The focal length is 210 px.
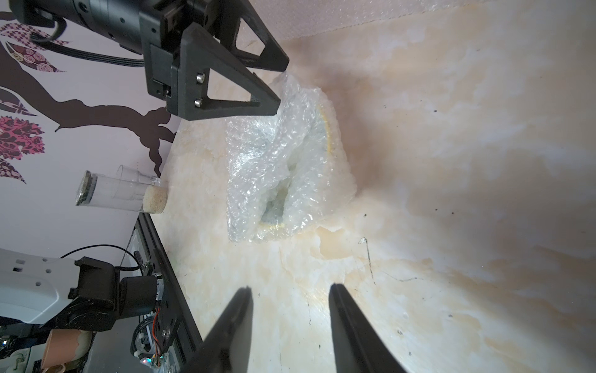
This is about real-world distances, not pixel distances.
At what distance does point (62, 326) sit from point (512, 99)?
1.810 feet

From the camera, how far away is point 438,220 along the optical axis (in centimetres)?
15.7

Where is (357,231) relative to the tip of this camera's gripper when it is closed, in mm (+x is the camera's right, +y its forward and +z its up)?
(61, 100, 7)

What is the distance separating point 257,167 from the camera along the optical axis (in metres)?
0.197

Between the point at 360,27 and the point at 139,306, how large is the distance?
20.75 inches

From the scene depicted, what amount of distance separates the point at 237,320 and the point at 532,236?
173 millimetres

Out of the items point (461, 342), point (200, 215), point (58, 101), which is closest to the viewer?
point (461, 342)

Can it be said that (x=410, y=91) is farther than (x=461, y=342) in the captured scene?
Yes

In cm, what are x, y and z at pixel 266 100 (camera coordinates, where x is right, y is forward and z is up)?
(-2.1, 17.5, 6.3)

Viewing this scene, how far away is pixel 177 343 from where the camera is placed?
343 mm

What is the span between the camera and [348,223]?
0.202 meters

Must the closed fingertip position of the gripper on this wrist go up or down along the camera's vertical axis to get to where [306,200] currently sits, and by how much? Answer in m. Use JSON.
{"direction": "up", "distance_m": 0.036}

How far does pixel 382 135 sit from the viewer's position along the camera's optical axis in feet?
0.660

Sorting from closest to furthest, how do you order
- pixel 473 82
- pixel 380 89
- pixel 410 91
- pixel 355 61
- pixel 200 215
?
pixel 473 82 → pixel 410 91 → pixel 380 89 → pixel 355 61 → pixel 200 215

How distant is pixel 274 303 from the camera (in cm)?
23.6

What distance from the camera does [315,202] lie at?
6.62 inches

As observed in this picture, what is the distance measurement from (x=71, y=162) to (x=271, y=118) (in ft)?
1.955

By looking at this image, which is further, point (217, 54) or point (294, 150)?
point (294, 150)

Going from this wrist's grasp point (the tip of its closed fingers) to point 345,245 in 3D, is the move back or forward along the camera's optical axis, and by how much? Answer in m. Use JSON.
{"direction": "forward", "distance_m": 0.104}

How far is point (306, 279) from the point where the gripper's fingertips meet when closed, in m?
0.131

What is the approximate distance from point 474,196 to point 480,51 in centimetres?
10.9

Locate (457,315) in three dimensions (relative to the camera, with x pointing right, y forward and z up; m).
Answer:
(0.110, 0.138, -0.083)

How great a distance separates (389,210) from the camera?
0.181 metres

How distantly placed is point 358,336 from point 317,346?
16.3 cm

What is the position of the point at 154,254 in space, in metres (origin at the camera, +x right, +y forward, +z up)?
(-0.313, 0.478, -0.155)

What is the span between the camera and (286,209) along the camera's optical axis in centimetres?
18.6

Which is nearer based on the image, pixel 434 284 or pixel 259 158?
pixel 434 284
